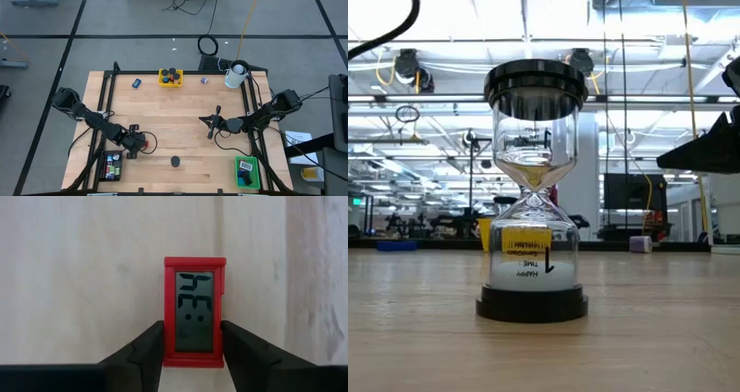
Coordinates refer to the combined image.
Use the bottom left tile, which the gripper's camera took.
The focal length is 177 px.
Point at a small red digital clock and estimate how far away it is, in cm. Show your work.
Location: (195, 312)
Edges: (194, 367), (195, 257)
Span in the image = sqrt((195 - 194)**2 + (367 - 257)**2) = 110 px
Real span ~ 5.9 cm
Depth = focal length * real span / span in the image = 177 * 5.9 / 110 = 9.5 cm
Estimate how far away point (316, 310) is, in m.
0.114
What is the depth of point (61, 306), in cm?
12.0
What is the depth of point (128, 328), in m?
0.118
